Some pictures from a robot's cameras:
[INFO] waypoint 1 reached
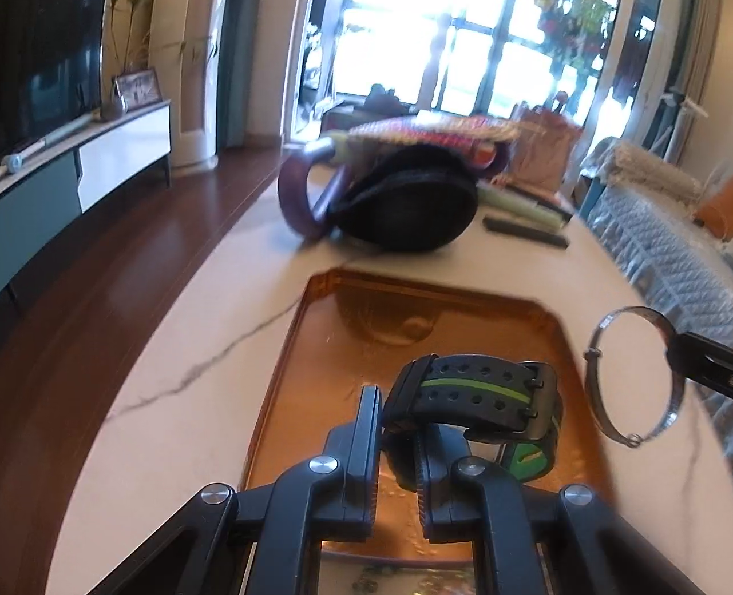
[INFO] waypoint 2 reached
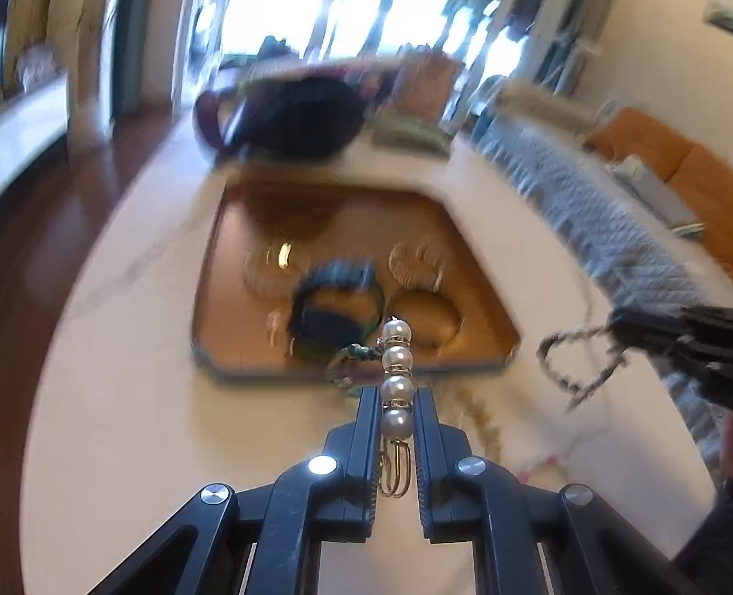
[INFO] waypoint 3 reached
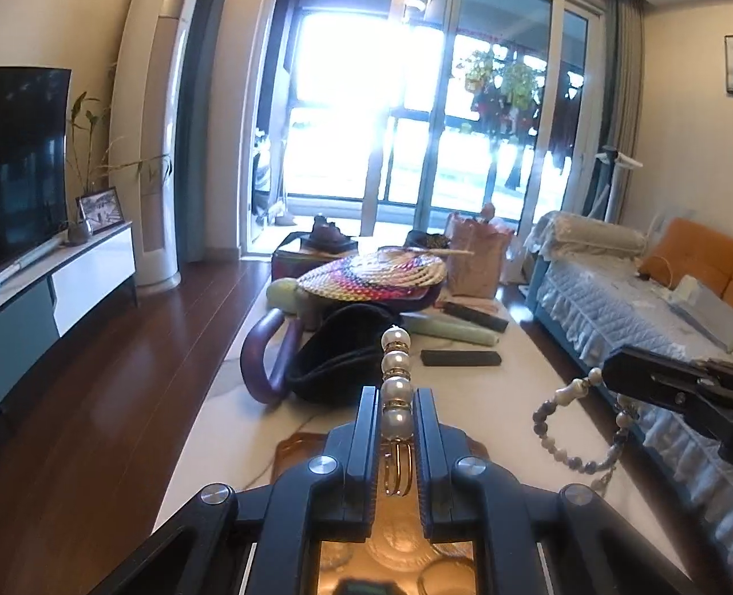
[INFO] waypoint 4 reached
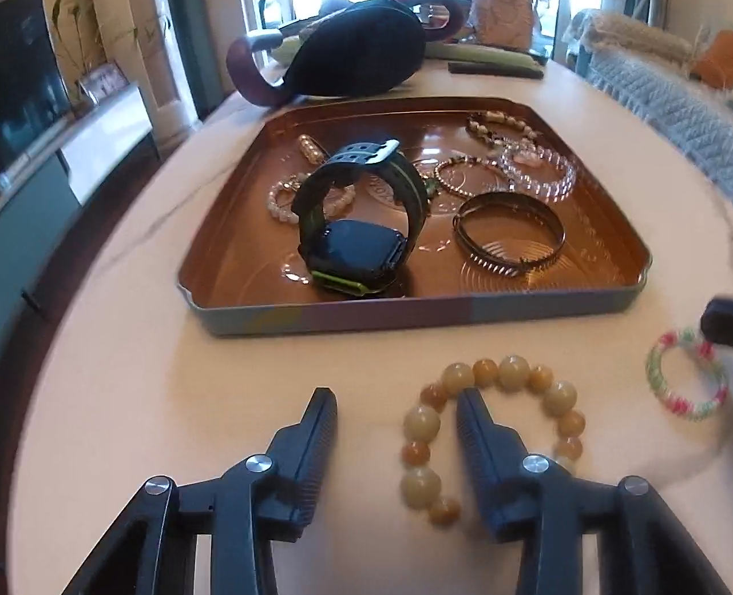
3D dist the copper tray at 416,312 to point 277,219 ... 12.0 centimeters
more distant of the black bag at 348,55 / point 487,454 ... The black bag at 348,55
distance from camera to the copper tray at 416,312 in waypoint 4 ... 14.6 centimeters
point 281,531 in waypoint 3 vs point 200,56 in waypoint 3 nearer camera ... Point 281,531 in waypoint 3
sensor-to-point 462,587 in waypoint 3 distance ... 24.0 centimeters
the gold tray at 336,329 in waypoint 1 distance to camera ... 30.1 centimeters
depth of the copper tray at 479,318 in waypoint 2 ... 30.6 centimeters
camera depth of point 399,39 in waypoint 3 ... 173.5 centimeters
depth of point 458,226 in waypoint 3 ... 87.3 centimeters
